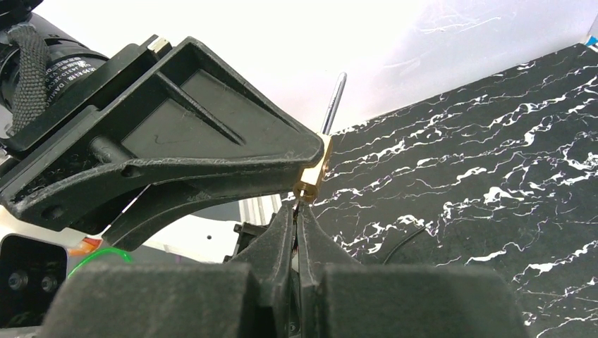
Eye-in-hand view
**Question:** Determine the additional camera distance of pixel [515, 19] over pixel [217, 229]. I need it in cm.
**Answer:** 18.6 centimeters.

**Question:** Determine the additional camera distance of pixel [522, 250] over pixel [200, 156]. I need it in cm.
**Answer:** 31.7 centimeters.

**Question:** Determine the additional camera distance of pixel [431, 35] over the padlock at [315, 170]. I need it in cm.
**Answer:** 44.8 centimeters.

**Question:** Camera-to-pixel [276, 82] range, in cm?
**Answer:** 60.7 centimeters.

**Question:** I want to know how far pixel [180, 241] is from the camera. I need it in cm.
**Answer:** 39.0 centimeters.

